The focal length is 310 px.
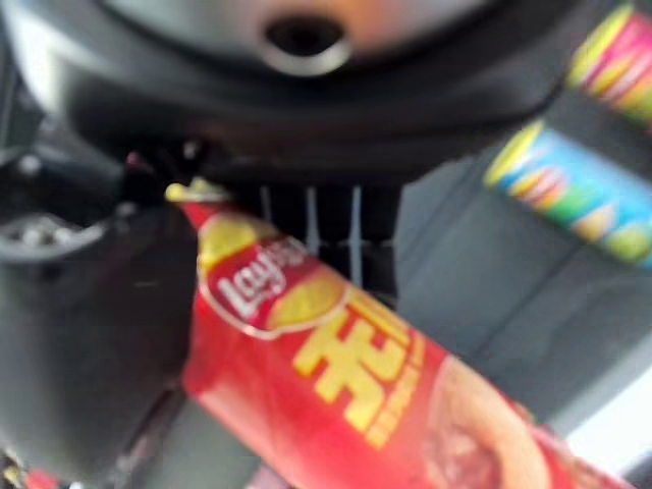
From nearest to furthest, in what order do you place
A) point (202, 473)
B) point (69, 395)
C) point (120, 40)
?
point (120, 40) < point (69, 395) < point (202, 473)

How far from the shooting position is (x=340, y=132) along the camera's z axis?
0.172ft

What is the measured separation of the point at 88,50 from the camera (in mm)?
42

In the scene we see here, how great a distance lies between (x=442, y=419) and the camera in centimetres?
8.1

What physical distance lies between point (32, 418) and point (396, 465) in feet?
0.266

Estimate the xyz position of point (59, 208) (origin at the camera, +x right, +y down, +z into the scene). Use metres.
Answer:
(-0.056, -0.010, 0.064)

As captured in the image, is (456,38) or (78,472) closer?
(456,38)

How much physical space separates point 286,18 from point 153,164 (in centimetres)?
4.0

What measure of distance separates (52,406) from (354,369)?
0.066 metres

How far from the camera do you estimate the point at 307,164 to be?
6.8 cm

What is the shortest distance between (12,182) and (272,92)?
5.7cm

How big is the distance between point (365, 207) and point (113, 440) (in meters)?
0.107

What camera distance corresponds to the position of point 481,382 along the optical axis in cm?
9.5

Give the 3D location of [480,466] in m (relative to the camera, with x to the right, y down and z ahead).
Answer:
(0.039, 0.053, 0.078)

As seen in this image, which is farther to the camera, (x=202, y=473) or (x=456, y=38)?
(x=202, y=473)

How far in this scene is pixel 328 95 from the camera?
4.8cm

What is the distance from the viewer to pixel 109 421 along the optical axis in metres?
0.071

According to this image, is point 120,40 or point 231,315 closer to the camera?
point 120,40

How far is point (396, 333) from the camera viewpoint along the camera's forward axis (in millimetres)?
93

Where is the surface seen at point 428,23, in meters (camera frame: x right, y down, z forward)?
(0.014, -0.032, 0.042)

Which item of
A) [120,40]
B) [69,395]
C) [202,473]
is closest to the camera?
[120,40]

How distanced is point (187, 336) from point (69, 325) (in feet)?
0.089

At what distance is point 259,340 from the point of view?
3.22 inches
